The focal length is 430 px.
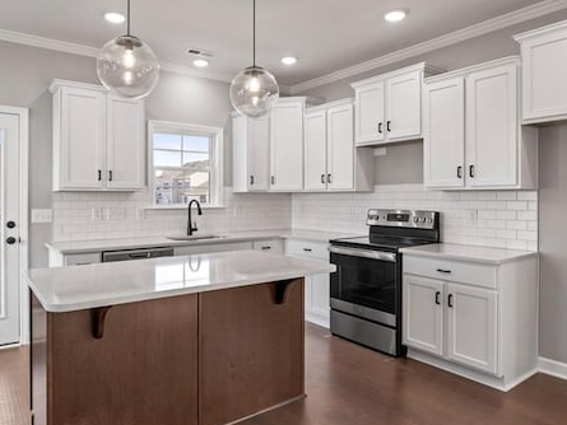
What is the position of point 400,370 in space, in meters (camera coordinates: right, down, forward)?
(0.90, 1.23, 3.41)

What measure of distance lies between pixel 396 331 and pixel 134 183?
2750 millimetres

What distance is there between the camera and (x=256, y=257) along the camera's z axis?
2.97 metres

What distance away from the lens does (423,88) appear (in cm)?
379

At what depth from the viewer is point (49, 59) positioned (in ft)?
12.8

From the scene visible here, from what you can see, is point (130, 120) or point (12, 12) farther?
point (130, 120)

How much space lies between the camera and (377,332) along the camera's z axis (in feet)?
12.4

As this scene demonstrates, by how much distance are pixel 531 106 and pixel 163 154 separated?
3455mm

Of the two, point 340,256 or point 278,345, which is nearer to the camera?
point 278,345

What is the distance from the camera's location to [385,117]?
4113mm

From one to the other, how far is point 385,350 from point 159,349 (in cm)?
218

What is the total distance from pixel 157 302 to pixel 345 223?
10.3 ft

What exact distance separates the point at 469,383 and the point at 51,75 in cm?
437

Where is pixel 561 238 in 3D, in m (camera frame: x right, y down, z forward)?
(2.05, 0.19, 3.32)

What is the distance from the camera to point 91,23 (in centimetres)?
349

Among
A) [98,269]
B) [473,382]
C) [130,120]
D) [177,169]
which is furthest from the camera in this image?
[177,169]

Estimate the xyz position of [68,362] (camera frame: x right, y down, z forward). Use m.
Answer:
(-0.99, 0.69, 1.94)

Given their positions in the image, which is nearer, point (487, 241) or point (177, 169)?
point (487, 241)

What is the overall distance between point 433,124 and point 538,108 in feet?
2.68

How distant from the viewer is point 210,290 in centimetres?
229

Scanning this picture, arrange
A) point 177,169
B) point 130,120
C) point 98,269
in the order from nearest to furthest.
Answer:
point 98,269, point 130,120, point 177,169

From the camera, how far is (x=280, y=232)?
533 centimetres

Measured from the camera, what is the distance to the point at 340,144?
180 inches
